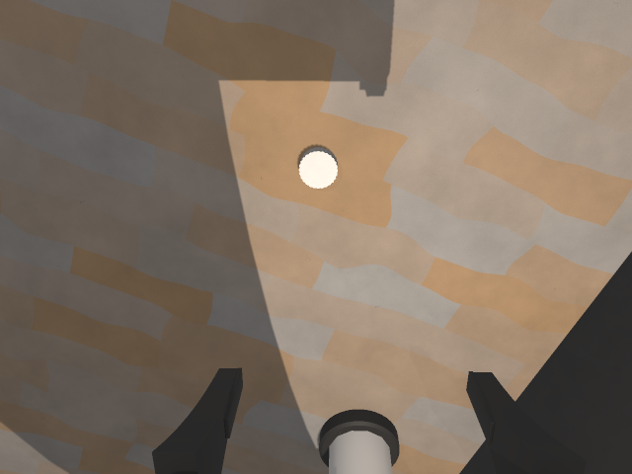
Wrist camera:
Q1. Quick sanity check: point (111, 427) more than 34 inches out from the camera?
A: Yes
B: No
A1. B

Q2. Which is closer to the camera if you compare point (622, 278) and the cap at (318, 168)?
A: the cap at (318, 168)
B: point (622, 278)
A2. A

Q3. How far away does point (608, 396) sit from the point where this was shot?
A: 6.3 inches
B: 26.4 inches
C: 16.4 inches
D: 10.2 inches
A3. B

